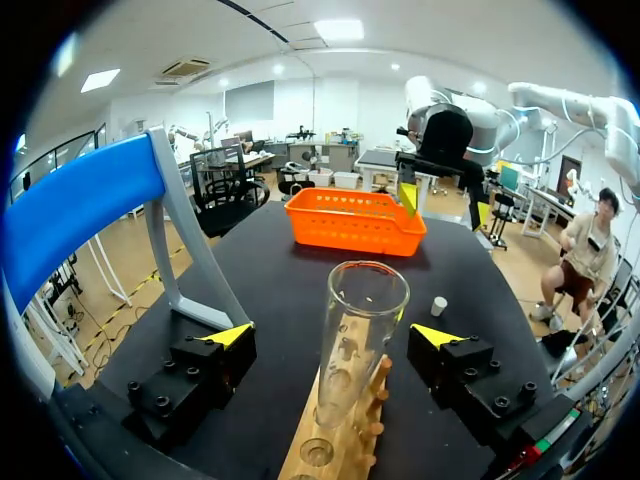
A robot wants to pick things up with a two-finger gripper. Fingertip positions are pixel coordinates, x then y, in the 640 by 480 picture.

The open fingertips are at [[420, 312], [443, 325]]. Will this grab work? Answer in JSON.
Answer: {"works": false, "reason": "slips"}

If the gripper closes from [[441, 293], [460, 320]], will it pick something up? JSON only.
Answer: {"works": false, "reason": "misses"}

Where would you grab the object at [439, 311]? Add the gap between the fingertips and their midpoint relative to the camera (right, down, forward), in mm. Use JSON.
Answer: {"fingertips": [[424, 305], [447, 316]], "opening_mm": 43, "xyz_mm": [168, 97, 296]}

